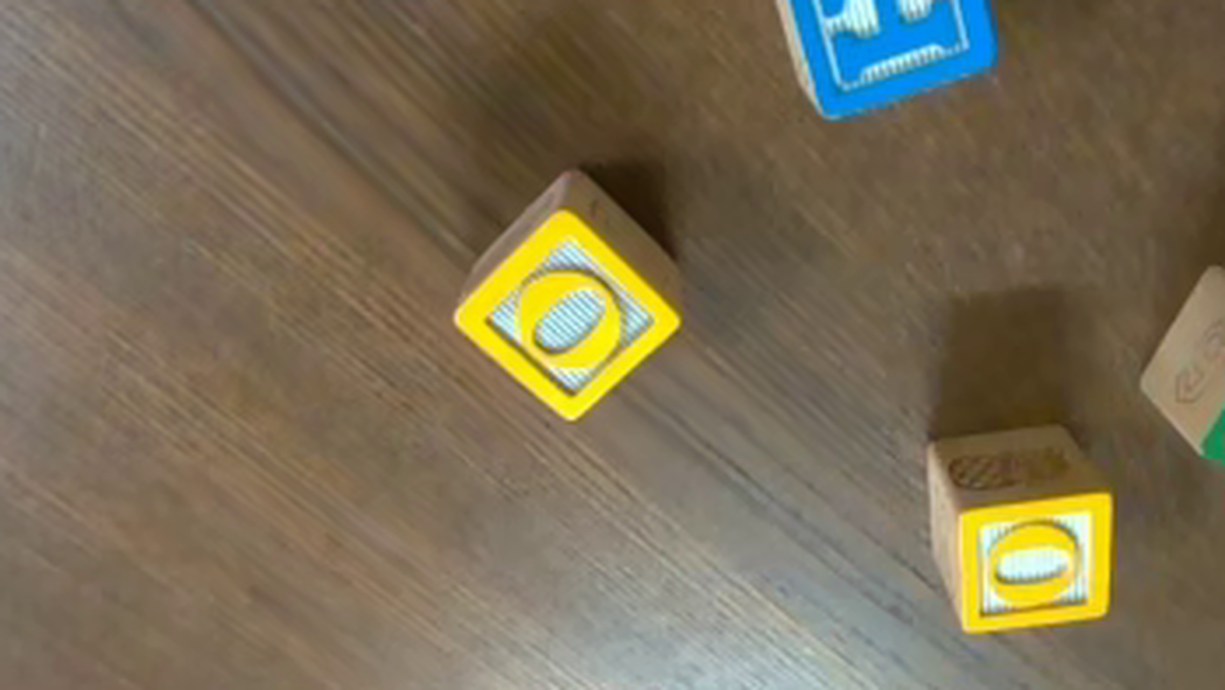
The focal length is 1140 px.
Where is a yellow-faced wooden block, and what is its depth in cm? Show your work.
Pixel: (1016, 485)
Endpoints: (1013, 430), (1033, 625)
Size in pixels = sqrt((1033 - 1013)^2 + (625 - 430)^2) = 196 px
Real size ≈ 4.1 cm
Depth = focal length * real size / size in pixels = 1140 * 4.1 / 196 = 23.8 cm
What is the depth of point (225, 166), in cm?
22.5
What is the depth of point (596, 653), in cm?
27.6
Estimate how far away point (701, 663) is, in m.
0.277
